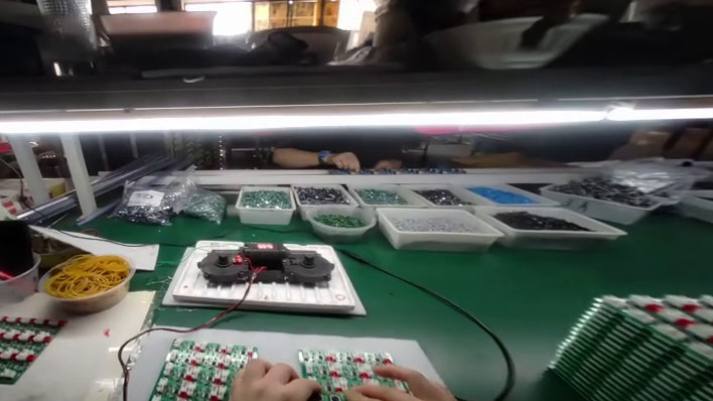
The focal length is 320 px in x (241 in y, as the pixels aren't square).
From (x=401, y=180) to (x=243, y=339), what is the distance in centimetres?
81.5

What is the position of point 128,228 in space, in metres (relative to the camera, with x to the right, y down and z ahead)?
(-0.530, 0.097, 0.641)

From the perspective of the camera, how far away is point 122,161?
3.811 ft

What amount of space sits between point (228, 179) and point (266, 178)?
137 millimetres

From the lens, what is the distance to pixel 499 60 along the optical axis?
48.9cm

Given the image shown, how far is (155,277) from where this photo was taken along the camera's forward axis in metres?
0.490

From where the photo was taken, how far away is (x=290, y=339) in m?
0.425

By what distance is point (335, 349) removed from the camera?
1.407 feet

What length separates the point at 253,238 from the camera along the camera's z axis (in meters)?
0.709

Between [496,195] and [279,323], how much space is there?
31.71 inches

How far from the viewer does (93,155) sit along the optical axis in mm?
1125

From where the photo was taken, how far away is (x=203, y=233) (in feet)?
2.260

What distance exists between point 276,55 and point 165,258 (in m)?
0.516

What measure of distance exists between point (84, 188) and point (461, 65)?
84.0 cm

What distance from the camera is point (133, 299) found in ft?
1.398

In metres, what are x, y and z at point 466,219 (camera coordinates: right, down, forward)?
(0.215, 0.052, 0.845)

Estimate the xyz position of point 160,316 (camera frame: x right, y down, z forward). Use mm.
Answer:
(-275, 233, 410)
